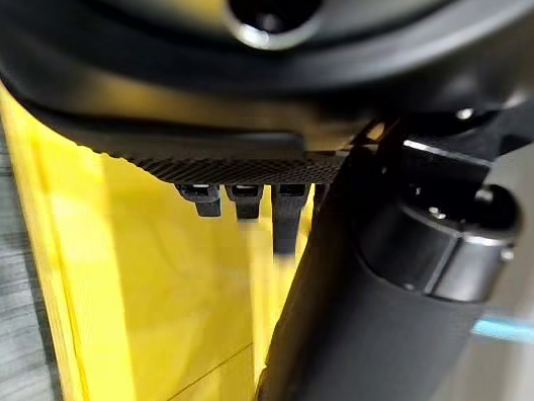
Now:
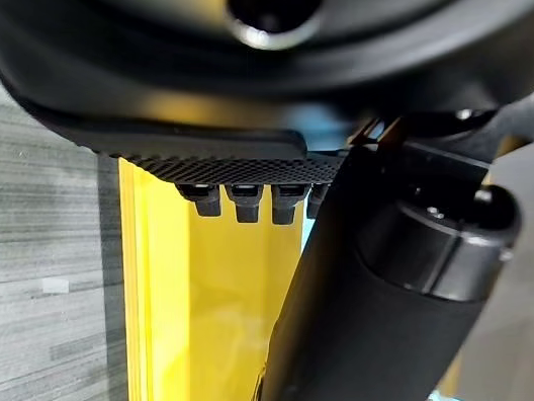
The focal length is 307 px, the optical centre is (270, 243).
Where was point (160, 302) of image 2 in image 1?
[70, 151]
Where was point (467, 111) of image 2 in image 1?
on the gripper
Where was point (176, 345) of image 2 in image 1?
[101, 212]
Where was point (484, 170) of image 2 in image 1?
on the gripper
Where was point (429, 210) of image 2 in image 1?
on the gripper
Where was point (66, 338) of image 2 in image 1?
out of view
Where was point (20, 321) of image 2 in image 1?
out of view
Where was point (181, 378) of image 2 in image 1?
[114, 254]
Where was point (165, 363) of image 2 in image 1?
[88, 230]
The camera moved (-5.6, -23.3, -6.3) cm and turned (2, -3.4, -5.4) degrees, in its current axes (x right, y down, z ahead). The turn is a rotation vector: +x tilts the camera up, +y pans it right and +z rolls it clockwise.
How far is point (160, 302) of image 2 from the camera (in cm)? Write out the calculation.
In image 1: (70, 151)
Lens distortion: small
Without the rotation = (70, 151) rotated by (-2, 3.4, 5.4) degrees = (105, 149)
Parallax in y = 149 - 302 = -153 px
Pixels from centre = 149 - 243 = -94 px
Depth = (focal length * move down - pixels from centre * move ahead) / parallax = (307 * (-23.3) - (-94) * (-6.3)) / (-153) = (-7153.1 - 592.2) / (-153) = -7745.3 / (-153) = 50.6 cm
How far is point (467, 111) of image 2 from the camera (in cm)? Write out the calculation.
In image 1: it moves with the camera, so can't triangulate
Depth by eye ~ 5.0 cm
